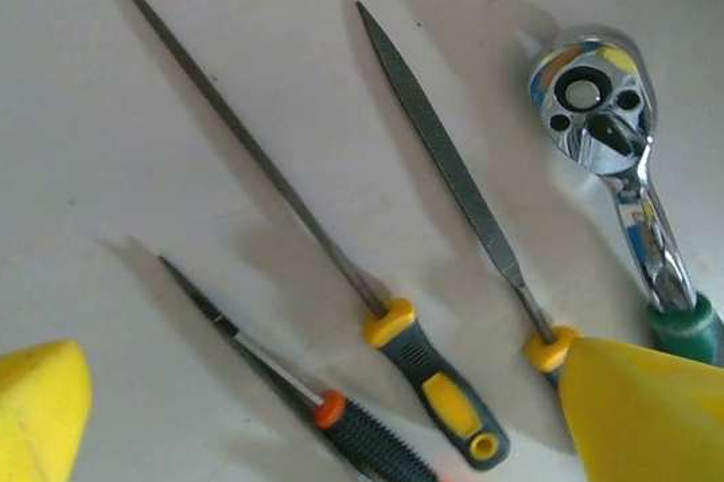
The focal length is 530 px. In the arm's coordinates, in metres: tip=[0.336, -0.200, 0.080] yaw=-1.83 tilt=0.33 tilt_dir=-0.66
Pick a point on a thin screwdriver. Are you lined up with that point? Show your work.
Thin screwdriver: pixel (447, 396)
Going straight down, the gripper lands at: (296, 261)
Error right in the image ≈ 0.042 m
Error up in the image ≈ -0.040 m
Image right, in the arm's axes = (cos(yaw), sin(yaw)) = (cos(-1.83), sin(-1.83)) = (-0.256, -0.967)
Image up, in the arm's axes = (-sin(yaw), cos(yaw)) = (0.967, -0.256)
Move = error right · image right + error up · image up = 0.042 · (-0.256, -0.967) + (-0.040) · (0.967, -0.256) = (-0.049, -0.030) m
Goal = tip + move = (0.336, -0.200) + (-0.049, -0.030) = (0.287, -0.230) m
Distance to move = √((-0.049)² + (-0.030)²) = 0.057 m
Lined up (within 0.02 m)? 0.057 ≥ 0.02, so no
